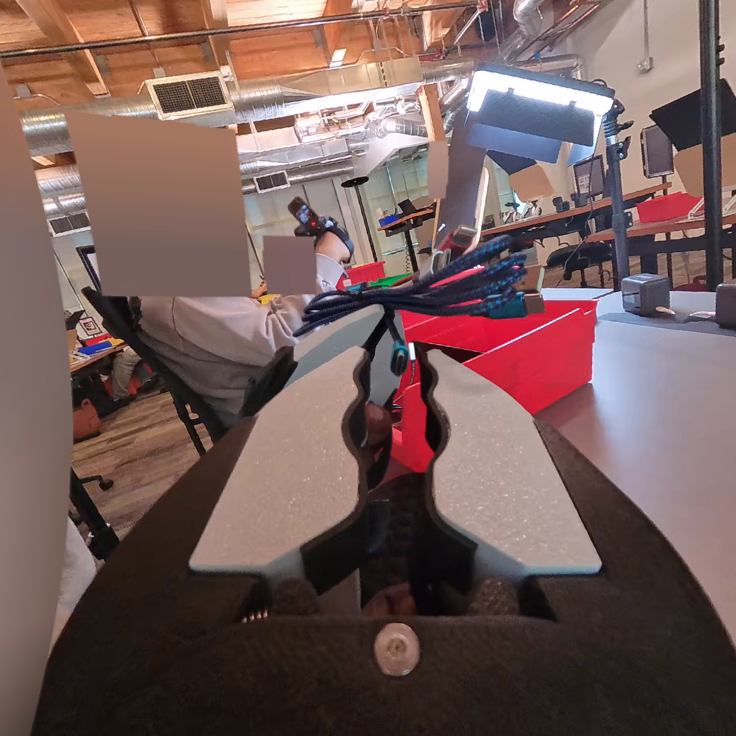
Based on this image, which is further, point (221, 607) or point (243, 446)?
point (243, 446)

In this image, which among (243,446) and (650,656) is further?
(243,446)

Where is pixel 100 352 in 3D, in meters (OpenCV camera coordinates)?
(-2.480, -0.137, 3.896)

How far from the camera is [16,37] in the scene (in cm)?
358.7

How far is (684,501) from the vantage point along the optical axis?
0.876ft

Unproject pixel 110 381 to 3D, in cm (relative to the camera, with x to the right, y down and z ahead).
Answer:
(-264.2, 15.2, 430.0)

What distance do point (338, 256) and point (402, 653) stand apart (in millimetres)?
730

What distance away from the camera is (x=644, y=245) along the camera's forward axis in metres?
1.989

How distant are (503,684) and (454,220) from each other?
132.6 centimetres

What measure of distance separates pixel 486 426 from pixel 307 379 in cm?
5.0

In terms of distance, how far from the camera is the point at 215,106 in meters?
4.088

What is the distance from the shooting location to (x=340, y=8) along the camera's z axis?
3.968 meters

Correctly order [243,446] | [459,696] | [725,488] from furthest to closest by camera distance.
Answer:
1. [725,488]
2. [243,446]
3. [459,696]

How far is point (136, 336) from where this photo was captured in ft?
3.084

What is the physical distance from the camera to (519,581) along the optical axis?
0.060 meters

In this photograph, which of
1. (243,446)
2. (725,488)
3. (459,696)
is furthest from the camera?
(725,488)

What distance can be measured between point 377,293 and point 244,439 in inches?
4.47

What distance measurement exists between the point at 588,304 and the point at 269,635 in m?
0.500

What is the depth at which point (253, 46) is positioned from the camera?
14.672ft

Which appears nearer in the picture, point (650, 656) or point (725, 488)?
point (650, 656)

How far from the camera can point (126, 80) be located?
429.3 centimetres

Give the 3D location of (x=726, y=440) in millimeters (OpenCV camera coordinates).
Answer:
(305, 62, 311)

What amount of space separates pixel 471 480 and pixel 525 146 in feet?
3.701
